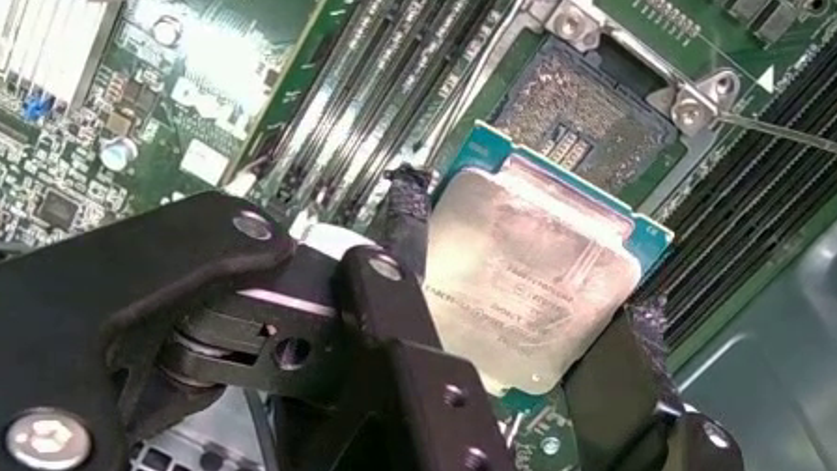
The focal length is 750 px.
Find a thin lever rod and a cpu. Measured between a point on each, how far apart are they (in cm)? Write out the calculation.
Thin lever rod: at (804, 137), depth: about 23.2 cm
Cpu: at (542, 288), depth: about 14.4 cm
Difference across the image: about 10.7 cm
Depth difference = 23.2 - 14.4 = 8.8 cm
Straight-line distance = sqrt(difference across the image^2 + depth difference^2) = sqrt(10.7^2 + 8.8^2) = 13.9 cm
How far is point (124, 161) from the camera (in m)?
0.244
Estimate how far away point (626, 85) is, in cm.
22.5
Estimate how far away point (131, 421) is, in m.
0.094
